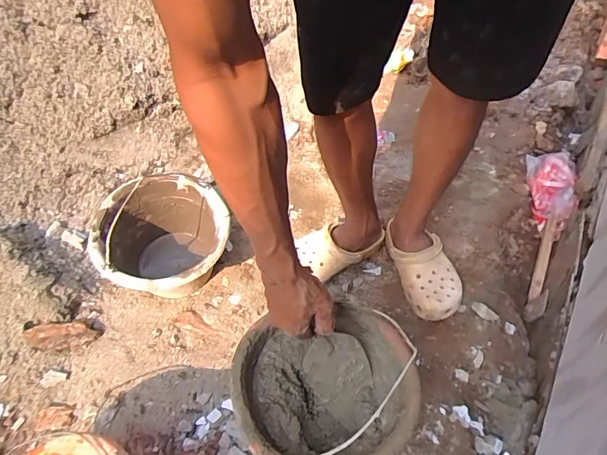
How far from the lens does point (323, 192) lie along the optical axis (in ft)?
3.453

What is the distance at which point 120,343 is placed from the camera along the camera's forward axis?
775 millimetres

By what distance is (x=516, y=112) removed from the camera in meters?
1.169

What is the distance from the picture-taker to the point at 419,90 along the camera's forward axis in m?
1.258

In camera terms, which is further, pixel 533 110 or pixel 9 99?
pixel 533 110

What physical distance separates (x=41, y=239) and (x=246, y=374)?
59.1 centimetres

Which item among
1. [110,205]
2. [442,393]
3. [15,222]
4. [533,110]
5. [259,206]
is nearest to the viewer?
[259,206]

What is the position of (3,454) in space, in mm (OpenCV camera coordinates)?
(-497, 376, 682)

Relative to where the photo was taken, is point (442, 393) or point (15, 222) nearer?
point (442, 393)

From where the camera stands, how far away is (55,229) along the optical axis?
0.898 m

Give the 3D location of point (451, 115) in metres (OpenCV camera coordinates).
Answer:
(0.227, -0.172, 0.637)

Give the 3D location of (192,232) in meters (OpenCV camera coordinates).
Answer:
(-0.240, 0.010, 0.895)

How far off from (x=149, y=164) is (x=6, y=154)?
29.2 centimetres

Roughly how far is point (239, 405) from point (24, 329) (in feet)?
1.577

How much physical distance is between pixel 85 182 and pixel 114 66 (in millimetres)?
270

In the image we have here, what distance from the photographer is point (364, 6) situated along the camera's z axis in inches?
19.90

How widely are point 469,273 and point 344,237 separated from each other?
273 mm

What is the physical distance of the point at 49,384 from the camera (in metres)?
0.741

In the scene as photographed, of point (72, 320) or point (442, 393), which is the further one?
point (72, 320)

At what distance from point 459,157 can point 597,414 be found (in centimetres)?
40.0

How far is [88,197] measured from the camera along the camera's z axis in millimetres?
943

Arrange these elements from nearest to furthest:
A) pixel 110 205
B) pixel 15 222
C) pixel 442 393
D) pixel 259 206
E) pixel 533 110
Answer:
pixel 259 206, pixel 442 393, pixel 110 205, pixel 15 222, pixel 533 110

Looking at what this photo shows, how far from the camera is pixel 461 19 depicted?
51.0 centimetres
